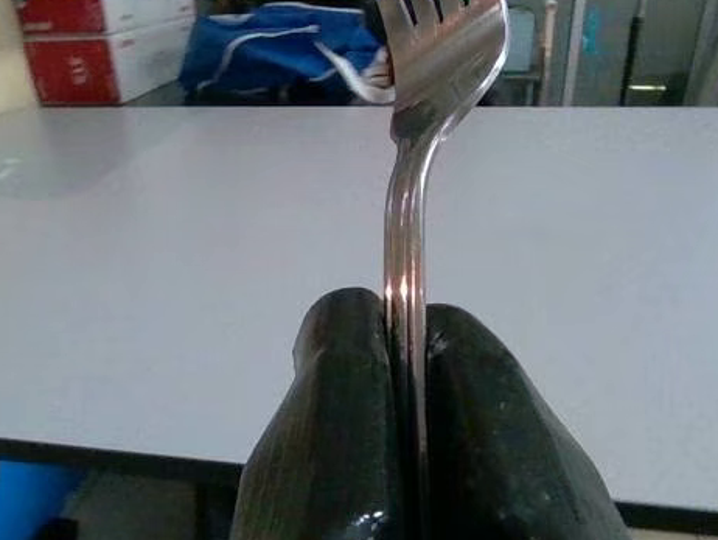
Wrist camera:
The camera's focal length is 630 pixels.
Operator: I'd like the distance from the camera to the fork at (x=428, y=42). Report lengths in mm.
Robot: 114 millimeters
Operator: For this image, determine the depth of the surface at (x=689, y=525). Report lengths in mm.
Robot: 240 millimeters
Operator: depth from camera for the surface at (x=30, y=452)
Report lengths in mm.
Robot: 280 millimeters
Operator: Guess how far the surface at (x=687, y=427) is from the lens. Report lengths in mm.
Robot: 278 millimeters
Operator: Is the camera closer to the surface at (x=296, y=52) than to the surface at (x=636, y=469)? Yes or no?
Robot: no
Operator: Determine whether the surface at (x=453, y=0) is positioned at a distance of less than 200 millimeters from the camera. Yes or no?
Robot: yes
